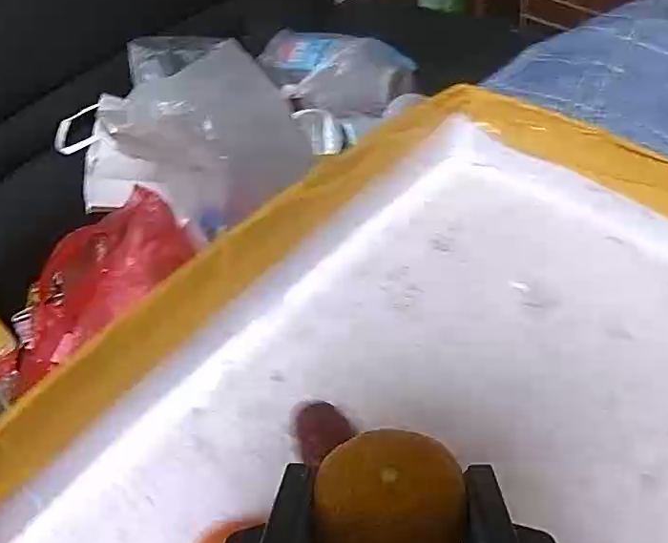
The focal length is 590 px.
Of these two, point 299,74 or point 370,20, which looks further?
point 370,20

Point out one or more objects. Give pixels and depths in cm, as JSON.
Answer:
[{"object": "dark red fruit", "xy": [322, 426], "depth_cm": 17.2}]

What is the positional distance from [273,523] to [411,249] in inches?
6.67

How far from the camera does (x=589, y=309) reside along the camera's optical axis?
0.223 meters

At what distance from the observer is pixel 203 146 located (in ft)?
1.743

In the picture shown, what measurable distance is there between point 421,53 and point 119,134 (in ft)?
1.982

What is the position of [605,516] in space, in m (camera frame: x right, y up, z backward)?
(0.084, -0.076, -0.158)

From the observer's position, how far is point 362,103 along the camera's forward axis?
0.837 meters

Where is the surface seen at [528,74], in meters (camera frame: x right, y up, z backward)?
(0.135, 0.143, -0.388)

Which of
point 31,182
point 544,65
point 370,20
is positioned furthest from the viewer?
point 370,20

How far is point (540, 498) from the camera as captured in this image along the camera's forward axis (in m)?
0.166

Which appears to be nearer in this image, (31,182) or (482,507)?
(482,507)

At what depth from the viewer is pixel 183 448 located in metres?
0.182

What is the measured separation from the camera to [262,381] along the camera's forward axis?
0.662ft

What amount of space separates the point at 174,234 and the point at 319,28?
66.9 centimetres

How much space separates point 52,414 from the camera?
0.508ft

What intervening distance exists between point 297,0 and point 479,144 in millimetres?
887

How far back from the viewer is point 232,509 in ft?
0.548
